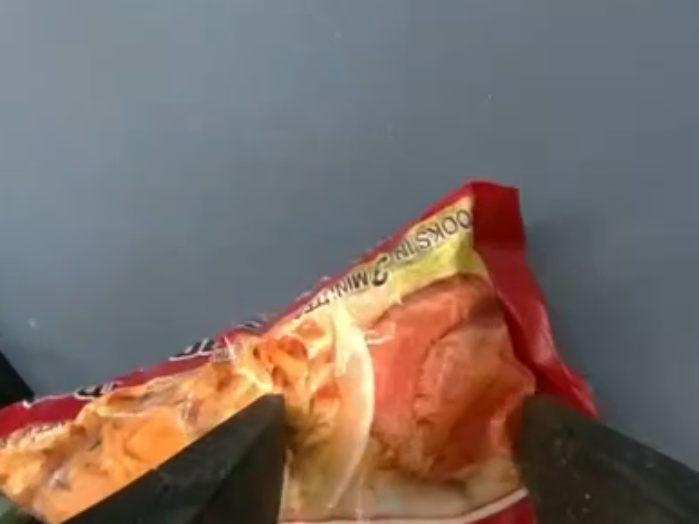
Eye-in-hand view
Query: What's the distance from the claw tips to the red noodle packet at pixel <399, 394>?
Result: ~1.5 cm.
